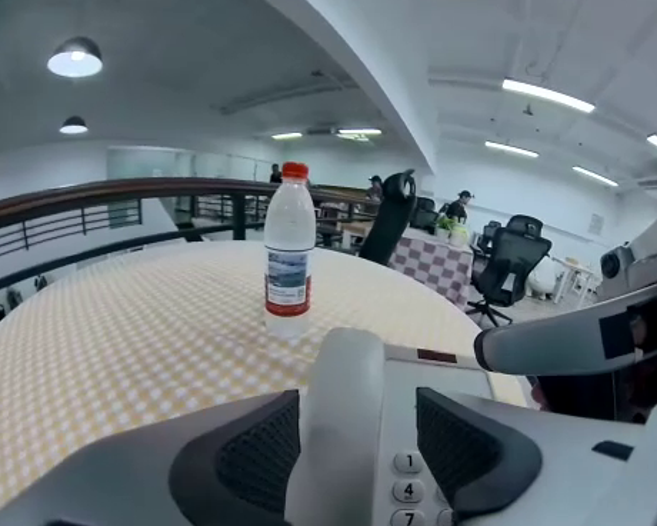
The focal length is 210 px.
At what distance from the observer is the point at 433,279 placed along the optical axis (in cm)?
140.3

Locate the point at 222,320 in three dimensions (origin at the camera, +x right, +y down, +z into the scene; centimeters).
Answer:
(-16.3, 8.5, 31.0)

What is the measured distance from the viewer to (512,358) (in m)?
0.072

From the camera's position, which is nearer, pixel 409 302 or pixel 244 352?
pixel 244 352

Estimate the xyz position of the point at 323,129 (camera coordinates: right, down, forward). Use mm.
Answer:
(-213, -3611, 5448)

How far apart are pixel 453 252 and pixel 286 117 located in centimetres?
605.2

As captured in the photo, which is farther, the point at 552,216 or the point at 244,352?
the point at 552,216

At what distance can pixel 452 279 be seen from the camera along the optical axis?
1.332 metres

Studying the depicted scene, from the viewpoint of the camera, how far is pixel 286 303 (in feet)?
0.886

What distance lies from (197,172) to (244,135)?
176.9 centimetres

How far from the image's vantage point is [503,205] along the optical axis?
4520 millimetres

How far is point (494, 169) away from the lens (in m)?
4.476

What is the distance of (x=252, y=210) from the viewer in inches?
192.76

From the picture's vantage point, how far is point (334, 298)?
0.422 m

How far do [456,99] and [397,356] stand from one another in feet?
17.262

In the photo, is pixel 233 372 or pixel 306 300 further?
pixel 306 300

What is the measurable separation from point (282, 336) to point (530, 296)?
4.566 meters

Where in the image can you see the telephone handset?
(342, 459)
